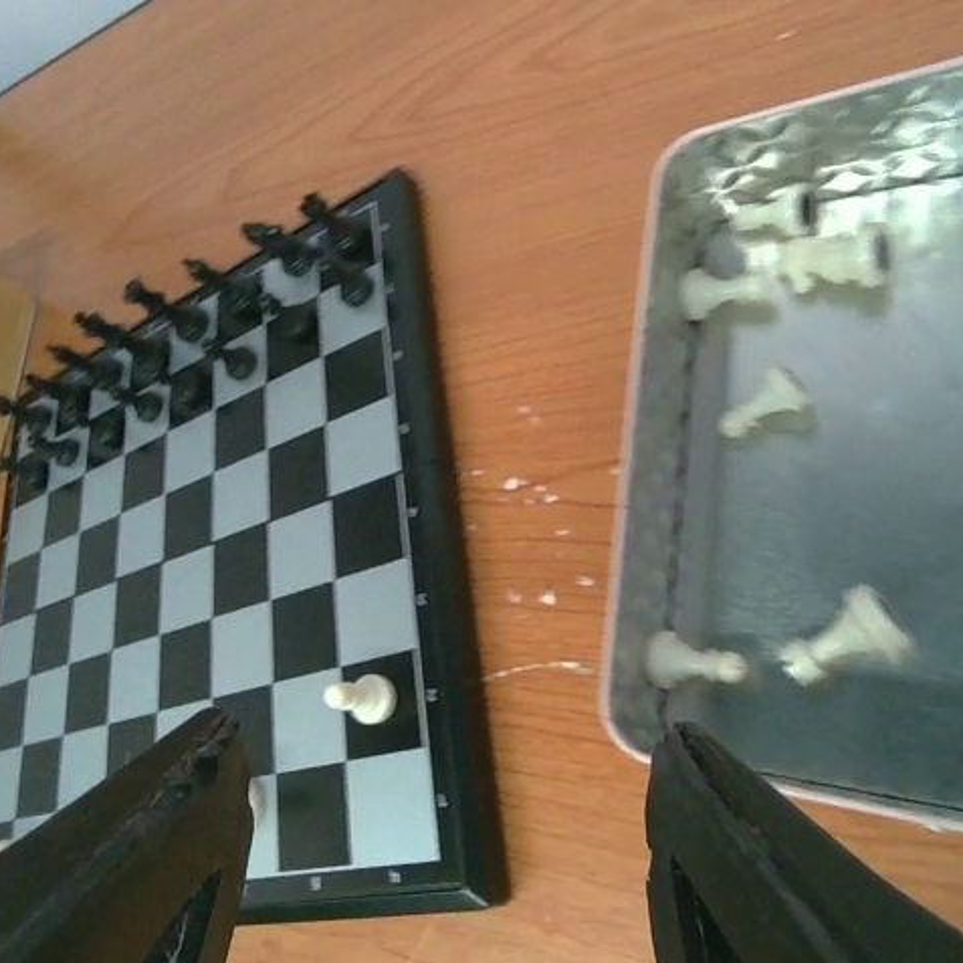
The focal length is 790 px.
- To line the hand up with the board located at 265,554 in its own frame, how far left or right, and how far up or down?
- left 0.075 meters / down 0.096 meters
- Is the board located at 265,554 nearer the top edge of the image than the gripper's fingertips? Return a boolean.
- true
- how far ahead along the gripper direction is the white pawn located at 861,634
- 0.082 meters
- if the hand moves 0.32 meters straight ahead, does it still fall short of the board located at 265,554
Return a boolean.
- false
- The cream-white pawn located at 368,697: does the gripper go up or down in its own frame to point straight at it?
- down
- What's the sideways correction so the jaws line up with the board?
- left 0.075 meters
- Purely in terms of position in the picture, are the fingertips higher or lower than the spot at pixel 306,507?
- lower
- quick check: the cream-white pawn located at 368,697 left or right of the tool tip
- left
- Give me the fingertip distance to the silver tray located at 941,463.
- 0.171 meters
